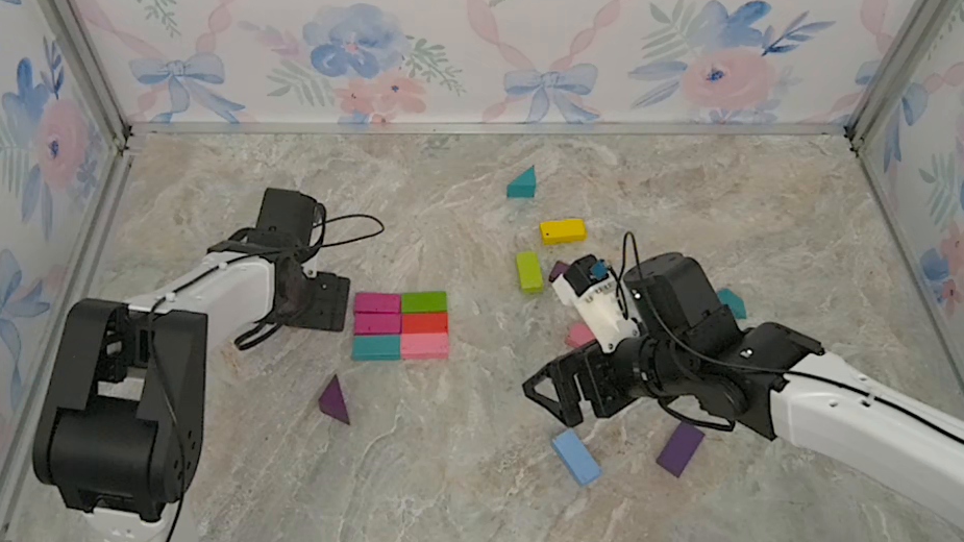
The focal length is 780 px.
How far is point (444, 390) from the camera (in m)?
0.959
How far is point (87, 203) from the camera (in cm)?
120.0
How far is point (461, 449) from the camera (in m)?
0.908
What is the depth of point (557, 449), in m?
0.899
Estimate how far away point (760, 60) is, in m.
1.174
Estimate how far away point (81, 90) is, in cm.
116.8
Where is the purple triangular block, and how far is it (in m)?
(331, 401), 0.923 m
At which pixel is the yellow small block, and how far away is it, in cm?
(553, 233), 109.8 cm
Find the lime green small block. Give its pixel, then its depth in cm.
(529, 266), 106.3 cm
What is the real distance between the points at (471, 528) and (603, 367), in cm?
25.8
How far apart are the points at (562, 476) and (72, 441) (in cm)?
55.9
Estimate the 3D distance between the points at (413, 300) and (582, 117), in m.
0.441
